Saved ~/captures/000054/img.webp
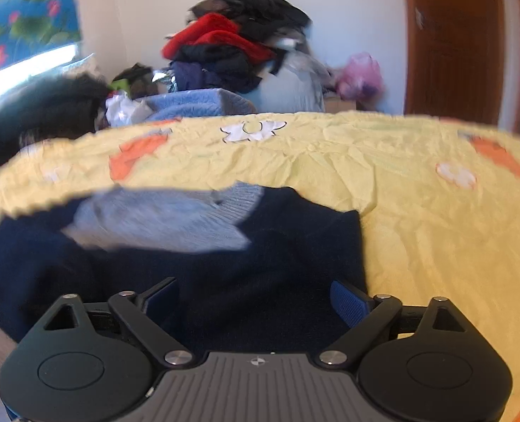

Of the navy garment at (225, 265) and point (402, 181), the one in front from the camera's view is the navy garment at (225, 265).
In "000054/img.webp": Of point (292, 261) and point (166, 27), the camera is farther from point (166, 27).
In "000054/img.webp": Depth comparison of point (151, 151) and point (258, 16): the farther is point (258, 16).
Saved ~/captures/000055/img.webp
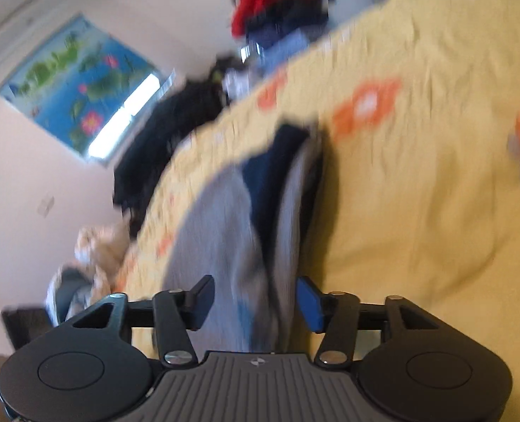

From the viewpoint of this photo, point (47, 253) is 1600mm away.
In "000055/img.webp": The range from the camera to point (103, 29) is 1959mm.
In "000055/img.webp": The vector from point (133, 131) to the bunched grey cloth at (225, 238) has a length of 2379mm.
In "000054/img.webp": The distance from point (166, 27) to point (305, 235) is 2636mm.
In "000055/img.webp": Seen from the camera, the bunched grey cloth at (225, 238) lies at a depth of 258mm.
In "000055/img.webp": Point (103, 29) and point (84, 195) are 1872mm apart.
